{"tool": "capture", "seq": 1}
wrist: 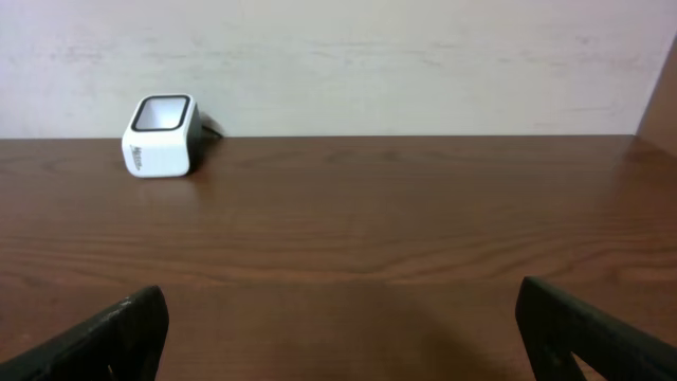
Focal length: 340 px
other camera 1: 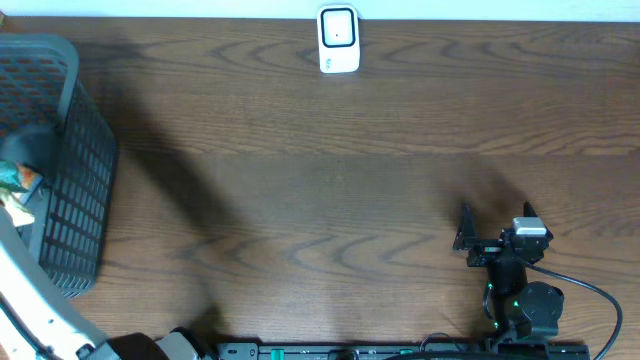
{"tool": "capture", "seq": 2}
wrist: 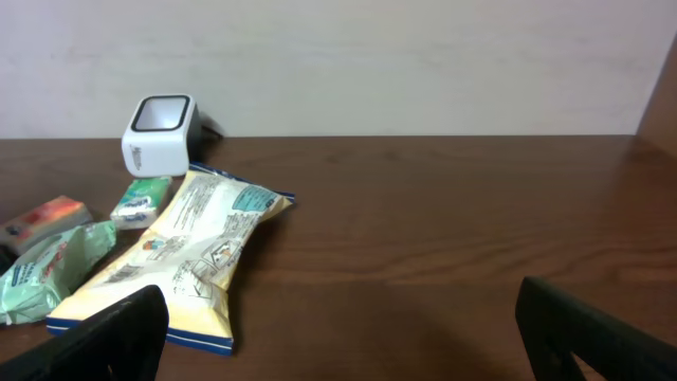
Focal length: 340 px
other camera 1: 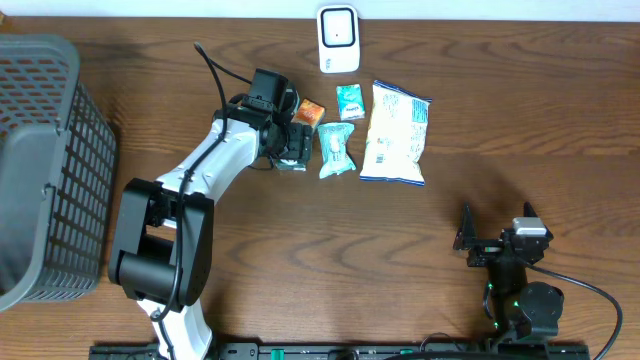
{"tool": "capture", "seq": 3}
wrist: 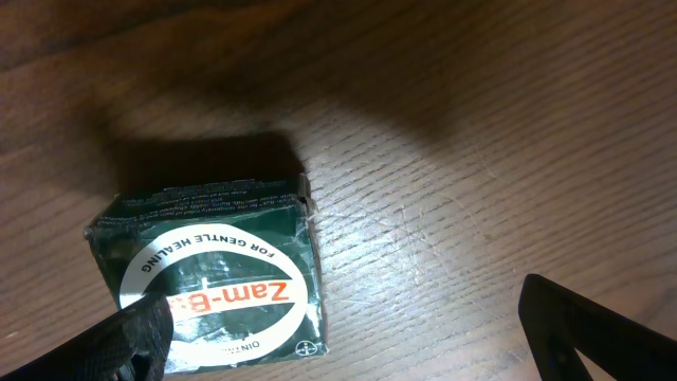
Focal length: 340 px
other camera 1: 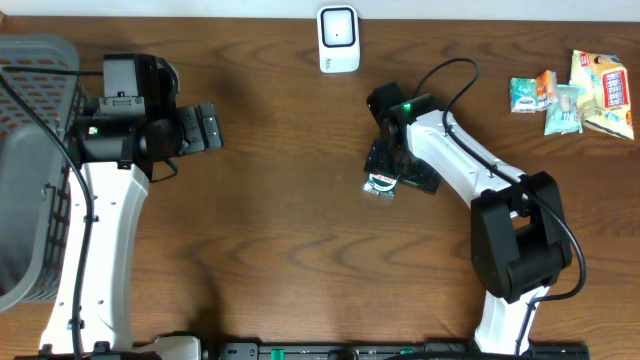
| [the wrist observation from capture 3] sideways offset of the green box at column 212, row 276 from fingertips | Left: 4 cm. |
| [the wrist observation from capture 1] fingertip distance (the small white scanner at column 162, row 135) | 45 cm. |
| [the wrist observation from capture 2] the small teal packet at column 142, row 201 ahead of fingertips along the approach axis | 27 cm. |
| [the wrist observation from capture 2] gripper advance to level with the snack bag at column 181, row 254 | 17 cm. |
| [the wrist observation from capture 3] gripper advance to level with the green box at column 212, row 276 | 1 cm. |
